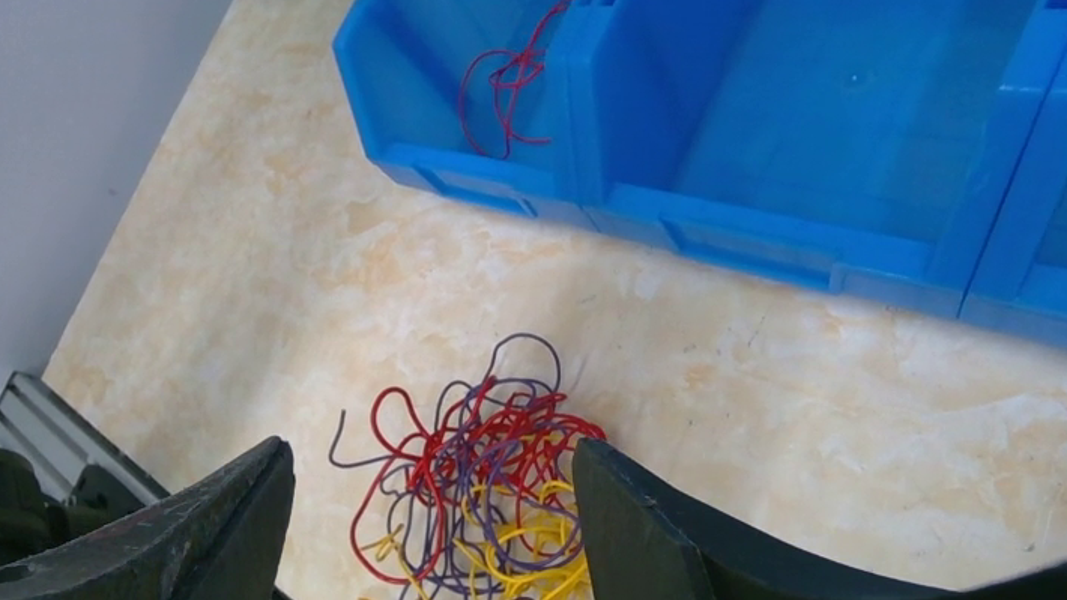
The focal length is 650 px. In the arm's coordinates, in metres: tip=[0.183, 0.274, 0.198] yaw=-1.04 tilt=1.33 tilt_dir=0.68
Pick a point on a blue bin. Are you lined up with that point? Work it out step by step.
Blue bin: at (1030, 292)
Spot straight below the gripper: (655, 547)
Gap right in the picture: about 0.143 m
Gap up in the picture: about 0.061 m
Picture right, in the arm's axes = (cos(yaw), sin(yaw)) = (cos(-1.04), sin(-1.04)) = (0.506, -0.862)
Picture up, in the arm's axes = (-sin(yaw), cos(yaw)) = (0.862, 0.506)
Move = gap right * picture right + gap up * picture up = 0.143 * (0.506, -0.862) + 0.061 * (0.862, 0.506) = (0.125, -0.092) m
Target = tip + move = (0.183, 0.274) + (0.125, -0.092) = (0.308, 0.182) m
Distance to move = sqrt(0.125^2 + (-0.092)^2) = 0.155 m
Lined up (within 0.02 m)? 0.155 >= 0.02, so no
